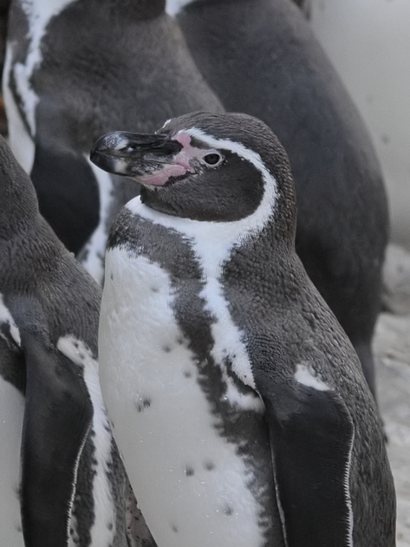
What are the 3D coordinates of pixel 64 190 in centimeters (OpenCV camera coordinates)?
(-36, -22, 778)

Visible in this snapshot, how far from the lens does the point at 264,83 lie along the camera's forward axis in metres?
8.87

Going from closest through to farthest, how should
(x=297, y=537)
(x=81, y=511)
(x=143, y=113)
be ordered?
(x=297, y=537) < (x=81, y=511) < (x=143, y=113)

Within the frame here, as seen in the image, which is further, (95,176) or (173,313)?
(95,176)

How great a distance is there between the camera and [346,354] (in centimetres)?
517

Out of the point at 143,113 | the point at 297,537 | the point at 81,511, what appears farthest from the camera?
the point at 143,113

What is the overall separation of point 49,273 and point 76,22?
254 centimetres

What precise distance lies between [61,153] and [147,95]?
275 mm

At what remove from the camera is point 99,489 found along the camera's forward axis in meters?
5.85

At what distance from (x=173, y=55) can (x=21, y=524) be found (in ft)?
8.82

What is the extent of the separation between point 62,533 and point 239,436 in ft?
2.39

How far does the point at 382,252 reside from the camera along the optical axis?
30.2ft

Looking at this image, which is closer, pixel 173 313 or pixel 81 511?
pixel 173 313

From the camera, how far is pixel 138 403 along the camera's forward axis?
496 centimetres

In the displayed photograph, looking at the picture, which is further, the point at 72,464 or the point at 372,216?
the point at 372,216

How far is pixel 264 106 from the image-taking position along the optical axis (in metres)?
8.82

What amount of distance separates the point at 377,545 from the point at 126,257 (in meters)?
0.68

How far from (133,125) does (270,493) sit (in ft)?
10.1

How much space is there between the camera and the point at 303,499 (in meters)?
4.77

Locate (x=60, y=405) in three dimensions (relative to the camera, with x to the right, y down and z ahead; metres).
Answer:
(-0.26, 0.24, 5.40)

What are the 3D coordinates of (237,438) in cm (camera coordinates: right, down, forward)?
(5, 27, 492)

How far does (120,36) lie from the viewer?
26.7ft

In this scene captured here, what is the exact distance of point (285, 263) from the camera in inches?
201
